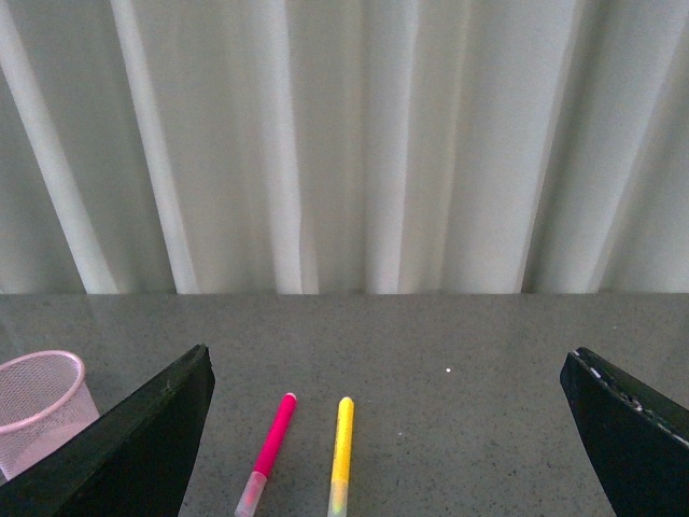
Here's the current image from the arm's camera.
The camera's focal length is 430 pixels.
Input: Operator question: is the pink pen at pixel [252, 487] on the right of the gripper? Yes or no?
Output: No.
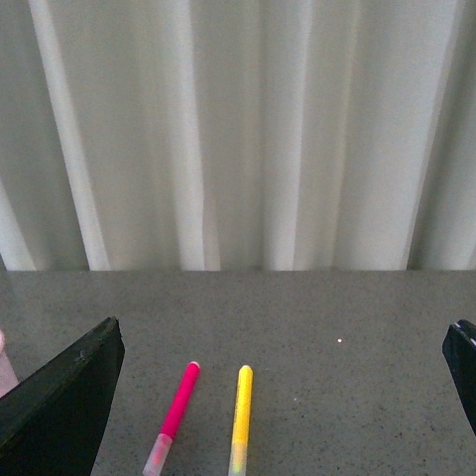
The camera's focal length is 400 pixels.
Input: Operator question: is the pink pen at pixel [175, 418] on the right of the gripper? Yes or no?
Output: No.
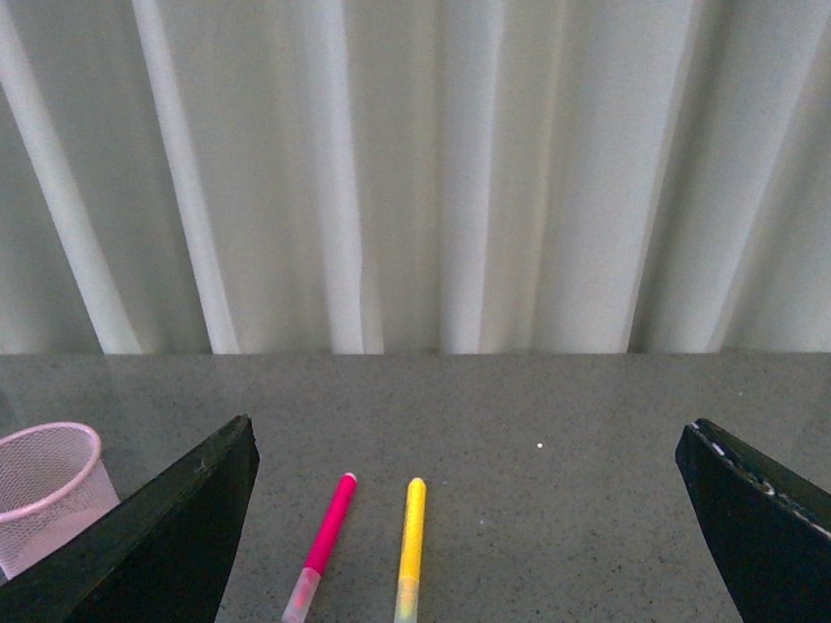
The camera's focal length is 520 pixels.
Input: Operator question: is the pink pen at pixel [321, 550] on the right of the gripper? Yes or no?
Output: No.
